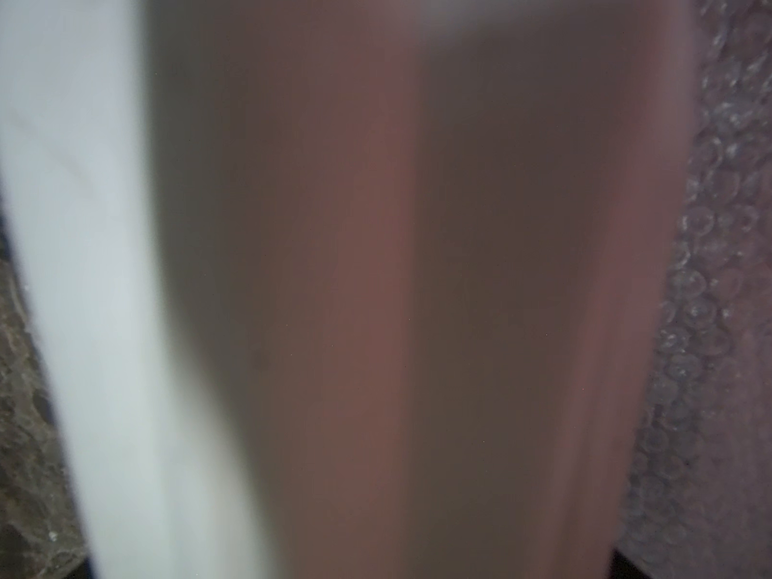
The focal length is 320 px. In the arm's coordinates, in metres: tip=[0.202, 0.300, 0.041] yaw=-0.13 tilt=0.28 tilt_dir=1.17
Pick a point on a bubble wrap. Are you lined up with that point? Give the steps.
Bubble wrap: pixel (718, 511)
Where the gripper would land: (345, 425)
Offset right in the picture ~ 0.160 m
Offset up in the picture ~ -0.042 m
Picture right, in the arm's axes = (cos(yaw), sin(yaw)) = (cos(-0.13), sin(-0.13)) = (0.992, -0.130)
Picture up, in the arm's axes = (-sin(yaw), cos(yaw)) = (0.130, 0.992)
Move = offset right * picture right + offset up * picture up = 0.160 * (0.992, -0.130) + (-0.042) * (0.130, 0.992) = (0.153, -0.062) m
New position = tip + move = (0.202, 0.300) + (0.153, -0.062) = (0.355, 0.238) m
Distance to move = sqrt(0.153**2 + (-0.062)**2) = 0.165 m
Lined up (within 0.02 m)? 0.165 >= 0.02, so no
